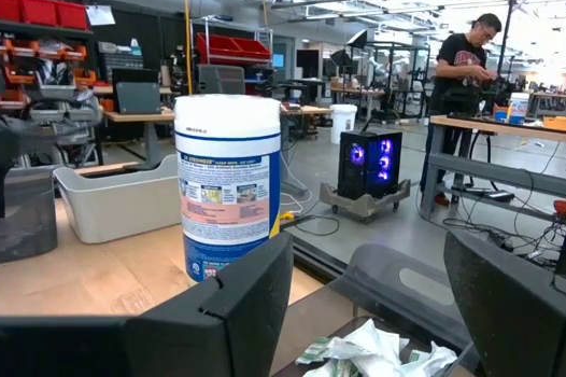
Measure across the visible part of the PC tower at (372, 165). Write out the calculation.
Physical span ≈ 45.8 cm
Edge pixels: (339, 165), (399, 165)
Apparent span = 399 - 339 = 60 px
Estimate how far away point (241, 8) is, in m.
4.900
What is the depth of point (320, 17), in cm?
486.6
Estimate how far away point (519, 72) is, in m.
4.614
